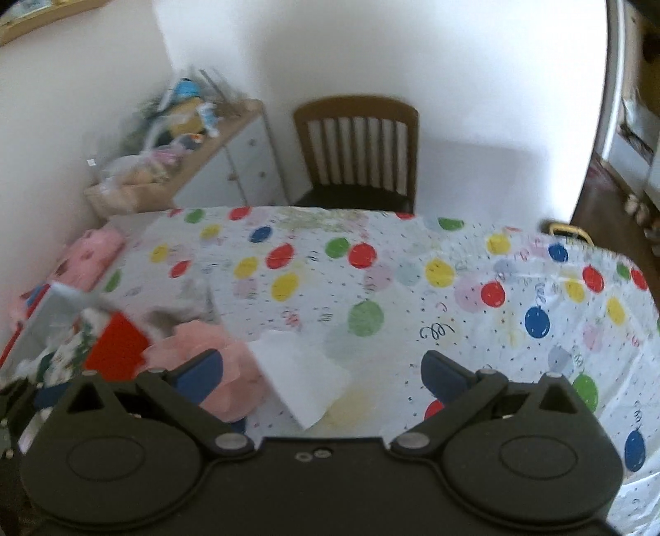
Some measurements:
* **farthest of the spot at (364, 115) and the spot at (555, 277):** the spot at (364, 115)
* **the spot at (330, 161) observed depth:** 109 cm
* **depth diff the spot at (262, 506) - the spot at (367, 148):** -97 cm
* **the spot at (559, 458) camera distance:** 4 cm
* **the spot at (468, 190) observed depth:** 106 cm
